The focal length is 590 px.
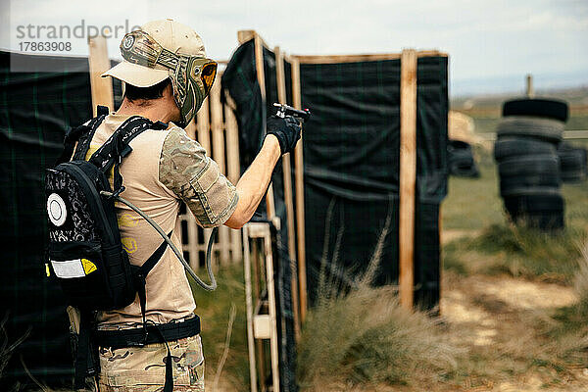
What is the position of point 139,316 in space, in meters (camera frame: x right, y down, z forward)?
(-0.49, 0.38, 1.88)

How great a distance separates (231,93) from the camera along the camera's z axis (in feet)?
9.77

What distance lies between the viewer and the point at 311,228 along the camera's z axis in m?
5.12

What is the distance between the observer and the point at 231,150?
677cm

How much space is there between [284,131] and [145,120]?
536mm

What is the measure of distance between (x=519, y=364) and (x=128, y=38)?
374 centimetres

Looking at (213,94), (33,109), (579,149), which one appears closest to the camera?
(33,109)

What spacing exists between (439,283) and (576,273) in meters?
1.19

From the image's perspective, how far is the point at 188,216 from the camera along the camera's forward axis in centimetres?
657

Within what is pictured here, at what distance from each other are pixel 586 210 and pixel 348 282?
7663mm

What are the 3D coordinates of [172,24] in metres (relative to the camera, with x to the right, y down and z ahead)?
(-0.39, -0.56, 1.90)

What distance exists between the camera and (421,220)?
16.2 ft

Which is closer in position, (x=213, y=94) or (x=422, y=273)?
(x=422, y=273)

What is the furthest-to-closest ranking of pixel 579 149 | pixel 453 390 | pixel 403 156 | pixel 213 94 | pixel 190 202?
pixel 579 149 > pixel 213 94 > pixel 403 156 > pixel 453 390 > pixel 190 202

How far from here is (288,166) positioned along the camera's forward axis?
4070 millimetres

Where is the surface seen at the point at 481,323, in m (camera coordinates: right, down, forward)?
(1.70, 1.16, 5.31)

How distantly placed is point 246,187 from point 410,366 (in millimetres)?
2710

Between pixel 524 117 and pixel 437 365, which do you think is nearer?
pixel 437 365

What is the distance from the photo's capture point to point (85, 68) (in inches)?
135

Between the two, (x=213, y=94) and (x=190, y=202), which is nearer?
(x=190, y=202)

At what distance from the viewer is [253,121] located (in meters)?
3.03

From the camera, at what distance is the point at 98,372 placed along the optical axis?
1.91 m

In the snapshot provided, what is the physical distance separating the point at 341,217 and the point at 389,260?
22.1 inches
